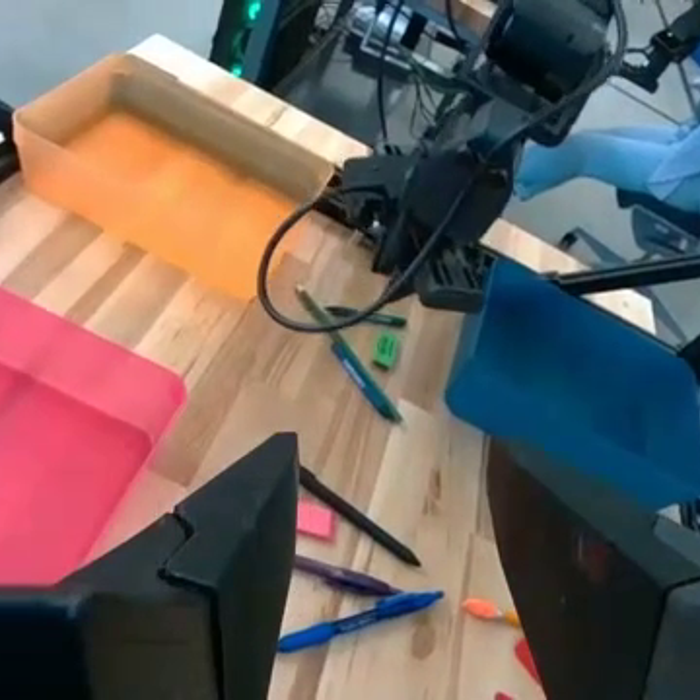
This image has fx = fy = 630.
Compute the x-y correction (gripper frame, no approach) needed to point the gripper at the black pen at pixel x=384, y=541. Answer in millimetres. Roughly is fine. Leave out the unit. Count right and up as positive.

(18, -244)

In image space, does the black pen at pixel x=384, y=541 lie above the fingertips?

no

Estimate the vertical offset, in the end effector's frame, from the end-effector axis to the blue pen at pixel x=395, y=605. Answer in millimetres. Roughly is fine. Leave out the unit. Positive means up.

-269

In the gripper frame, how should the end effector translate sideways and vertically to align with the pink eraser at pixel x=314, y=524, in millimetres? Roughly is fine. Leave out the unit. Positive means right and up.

(-35, -222)

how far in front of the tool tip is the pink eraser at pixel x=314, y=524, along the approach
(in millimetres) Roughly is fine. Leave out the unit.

302

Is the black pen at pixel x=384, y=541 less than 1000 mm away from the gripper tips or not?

yes

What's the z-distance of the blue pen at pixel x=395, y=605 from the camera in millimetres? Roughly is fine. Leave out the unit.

454

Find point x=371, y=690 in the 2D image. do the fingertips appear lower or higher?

higher

